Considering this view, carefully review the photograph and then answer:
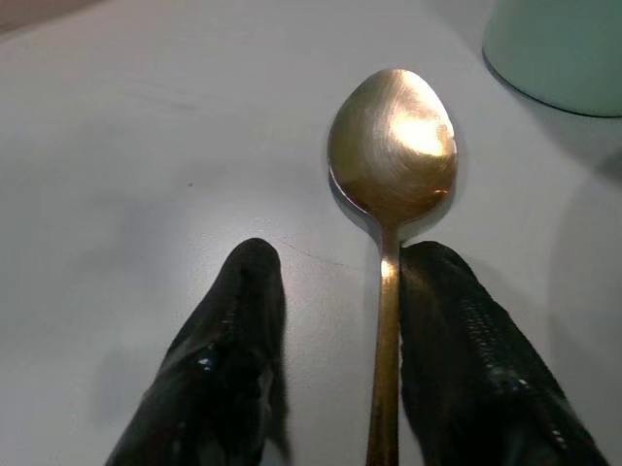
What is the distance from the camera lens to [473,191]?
114 mm

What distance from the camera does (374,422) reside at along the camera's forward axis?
85 millimetres

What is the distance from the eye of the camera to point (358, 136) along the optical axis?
0.415 ft

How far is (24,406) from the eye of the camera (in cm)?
8.8

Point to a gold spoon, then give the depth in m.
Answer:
[391,155], 0.121 m

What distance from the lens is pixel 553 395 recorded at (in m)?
0.056

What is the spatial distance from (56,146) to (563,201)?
16.1cm

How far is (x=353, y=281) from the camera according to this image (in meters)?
0.101

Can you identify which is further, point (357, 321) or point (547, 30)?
point (547, 30)

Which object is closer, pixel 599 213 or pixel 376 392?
pixel 376 392

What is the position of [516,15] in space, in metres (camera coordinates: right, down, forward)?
(0.071, -0.075, 0.133)

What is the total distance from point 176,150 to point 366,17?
0.349 ft

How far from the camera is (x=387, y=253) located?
11.0 cm

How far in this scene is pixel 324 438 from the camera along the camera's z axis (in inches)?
3.21

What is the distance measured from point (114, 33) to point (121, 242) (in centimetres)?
10.3

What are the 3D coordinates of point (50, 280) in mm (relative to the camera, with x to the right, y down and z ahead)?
(-69, 13, 105)

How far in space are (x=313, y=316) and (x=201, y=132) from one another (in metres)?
0.073

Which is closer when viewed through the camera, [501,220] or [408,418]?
[408,418]
